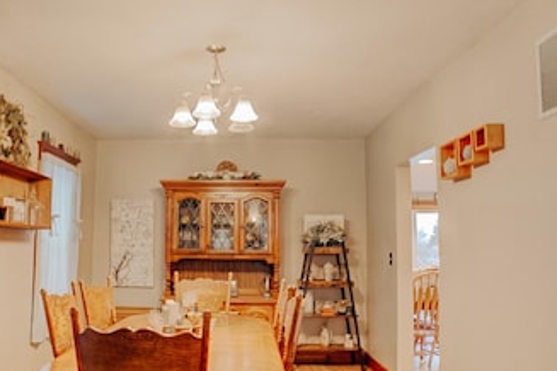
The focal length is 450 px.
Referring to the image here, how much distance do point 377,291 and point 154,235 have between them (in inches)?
97.9

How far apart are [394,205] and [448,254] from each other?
1218 millimetres

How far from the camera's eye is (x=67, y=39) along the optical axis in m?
2.65

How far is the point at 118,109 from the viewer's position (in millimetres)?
4019

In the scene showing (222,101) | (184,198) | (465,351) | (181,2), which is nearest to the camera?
(181,2)

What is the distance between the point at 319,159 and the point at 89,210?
268cm

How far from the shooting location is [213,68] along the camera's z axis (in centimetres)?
318

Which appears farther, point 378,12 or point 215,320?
point 215,320

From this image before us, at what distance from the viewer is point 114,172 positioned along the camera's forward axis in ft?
16.8

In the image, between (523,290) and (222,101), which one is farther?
(222,101)

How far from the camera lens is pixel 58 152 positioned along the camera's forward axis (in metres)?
3.88

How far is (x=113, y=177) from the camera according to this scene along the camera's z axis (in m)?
5.11

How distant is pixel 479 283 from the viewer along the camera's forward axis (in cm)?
279

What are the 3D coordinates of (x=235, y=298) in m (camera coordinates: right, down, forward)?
(-0.48, 1.20, 4.71)

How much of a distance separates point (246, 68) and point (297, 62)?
351 millimetres

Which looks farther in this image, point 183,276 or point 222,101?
point 183,276

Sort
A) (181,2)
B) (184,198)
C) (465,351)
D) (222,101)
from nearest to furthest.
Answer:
(181,2), (465,351), (222,101), (184,198)

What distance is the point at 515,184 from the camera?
2.51 m

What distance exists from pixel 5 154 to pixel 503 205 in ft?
10.2

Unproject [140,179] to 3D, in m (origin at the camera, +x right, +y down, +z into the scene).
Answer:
(-1.63, -0.06, 5.12)

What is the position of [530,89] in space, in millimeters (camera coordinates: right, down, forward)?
(1188, -453, 2440)

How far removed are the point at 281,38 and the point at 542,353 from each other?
2087mm

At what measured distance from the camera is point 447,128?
3300mm
